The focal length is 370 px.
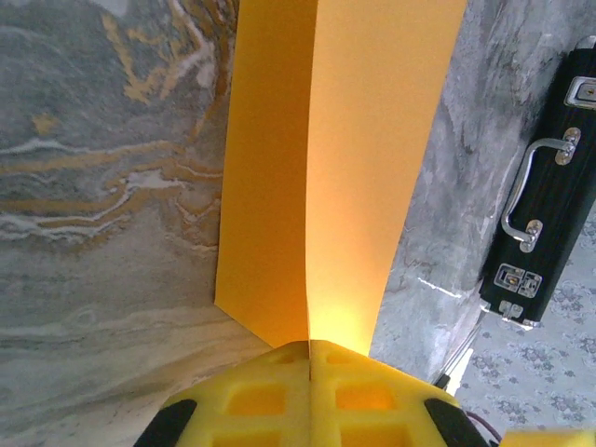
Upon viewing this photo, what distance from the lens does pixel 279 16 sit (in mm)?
63

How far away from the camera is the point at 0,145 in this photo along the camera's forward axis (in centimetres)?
4.8

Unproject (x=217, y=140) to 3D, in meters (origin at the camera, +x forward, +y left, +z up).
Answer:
(0.074, 0.017, 0.017)

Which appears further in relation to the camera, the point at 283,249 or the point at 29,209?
the point at 283,249

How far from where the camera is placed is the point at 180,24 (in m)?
0.060

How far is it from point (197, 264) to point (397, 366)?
0.224 m

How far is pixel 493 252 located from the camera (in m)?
0.410

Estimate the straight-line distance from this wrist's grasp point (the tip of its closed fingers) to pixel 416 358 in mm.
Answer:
251

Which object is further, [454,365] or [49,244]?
[454,365]

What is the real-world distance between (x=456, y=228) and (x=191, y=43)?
0.779ft

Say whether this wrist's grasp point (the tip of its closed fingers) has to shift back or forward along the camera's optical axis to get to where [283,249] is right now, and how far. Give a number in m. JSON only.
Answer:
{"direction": "back", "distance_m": 0.017}

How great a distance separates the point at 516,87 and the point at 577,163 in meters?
0.158

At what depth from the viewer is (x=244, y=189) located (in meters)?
0.075

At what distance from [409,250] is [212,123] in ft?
0.478

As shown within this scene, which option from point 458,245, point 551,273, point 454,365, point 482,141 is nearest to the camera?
point 482,141

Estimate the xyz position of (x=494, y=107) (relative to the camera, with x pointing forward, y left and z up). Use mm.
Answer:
(228, -121, 73)

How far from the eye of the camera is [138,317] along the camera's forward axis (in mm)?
74

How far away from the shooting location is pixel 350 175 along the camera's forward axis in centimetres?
10.4

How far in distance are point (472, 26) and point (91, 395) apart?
0.186 meters

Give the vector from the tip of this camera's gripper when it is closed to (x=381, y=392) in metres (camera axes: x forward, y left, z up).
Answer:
(-0.023, -0.014, 0.003)

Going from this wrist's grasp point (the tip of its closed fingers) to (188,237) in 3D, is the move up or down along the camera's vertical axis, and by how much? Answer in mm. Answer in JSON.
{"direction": "up", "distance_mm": 32}

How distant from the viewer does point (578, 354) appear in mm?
577

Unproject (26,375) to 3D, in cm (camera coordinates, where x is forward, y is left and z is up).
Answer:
(6.1, 4.7, -2.6)

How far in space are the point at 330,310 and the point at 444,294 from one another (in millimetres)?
218

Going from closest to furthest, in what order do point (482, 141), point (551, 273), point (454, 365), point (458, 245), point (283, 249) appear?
point (283, 249)
point (482, 141)
point (458, 245)
point (551, 273)
point (454, 365)

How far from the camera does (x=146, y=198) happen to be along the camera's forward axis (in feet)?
0.219
